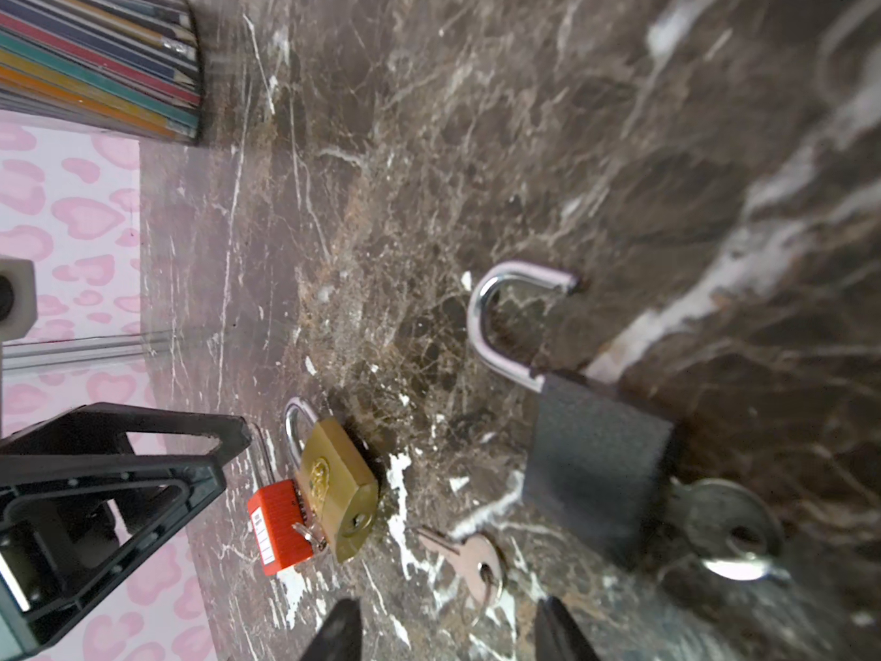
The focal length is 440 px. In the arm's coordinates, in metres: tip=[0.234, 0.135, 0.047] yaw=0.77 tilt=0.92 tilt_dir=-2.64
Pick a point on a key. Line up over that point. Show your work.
Key: at (471, 557)
Going straight down, the gripper lands at: (550, 552)
Error right in the picture: about -0.028 m
Error up in the picture: about -0.017 m
Picture right, in the arm's axes = (cos(yaw), sin(yaw)) = (cos(0.77), sin(0.77)) = (0.718, 0.696)
Picture up, in the arm's axes = (-sin(yaw), cos(yaw)) = (-0.696, 0.718)
Move = error right * picture right + error up * picture up = -0.028 * (0.718, 0.696) + (-0.017) * (-0.696, 0.718) = (-0.008, -0.032) m
New position = tip + move = (0.234, 0.135) + (-0.008, -0.032) = (0.226, 0.103) m
Distance to move = sqrt((-0.008)^2 + (-0.032)^2) = 0.033 m
Already lined up (within 0.02 m)? 0.033 >= 0.02, so no
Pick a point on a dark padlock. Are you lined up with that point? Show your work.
Dark padlock: at (606, 445)
Going straight down, the gripper lands at: (550, 552)
Error right in the picture: about 0.020 m
Error up in the picture: about 0.038 m
Picture right, in the arm's axes = (cos(yaw), sin(yaw)) = (cos(0.77), sin(0.77)) = (0.718, 0.696)
Picture up, in the arm's axes = (-sin(yaw), cos(yaw)) = (-0.696, 0.718)
Move = error right * picture right + error up * picture up = 0.020 * (0.718, 0.696) + 0.038 * (-0.696, 0.718) = (-0.012, 0.041) m
New position = tip + move = (0.234, 0.135) + (-0.012, 0.041) = (0.222, 0.176) m
Distance to move = sqrt((-0.012)^2 + 0.041^2) = 0.043 m
Lined up (within 0.02 m)? 0.043 >= 0.02, so no
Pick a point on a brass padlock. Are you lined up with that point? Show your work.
Brass padlock: at (337, 481)
Going straight down, the gripper lands at: (550, 552)
Error right in the picture: about -0.090 m
Error up in the picture: about -0.011 m, ignoring height (the point only appears above the landing spot because of the viewpoint)
Picture right, in the arm's axes = (cos(yaw), sin(yaw)) = (cos(0.77), sin(0.77)) = (0.718, 0.696)
Picture up, in the arm's axes = (-sin(yaw), cos(yaw)) = (-0.696, 0.718)
Move = error right * picture right + error up * picture up = -0.090 * (0.718, 0.696) + (-0.011) * (-0.696, 0.718) = (-0.057, -0.071) m
New position = tip + move = (0.234, 0.135) + (-0.057, -0.071) = (0.177, 0.064) m
Distance to move = sqrt((-0.057)^2 + (-0.071)^2) = 0.091 m
Lined up (within 0.02 m)? 0.091 >= 0.02, so no
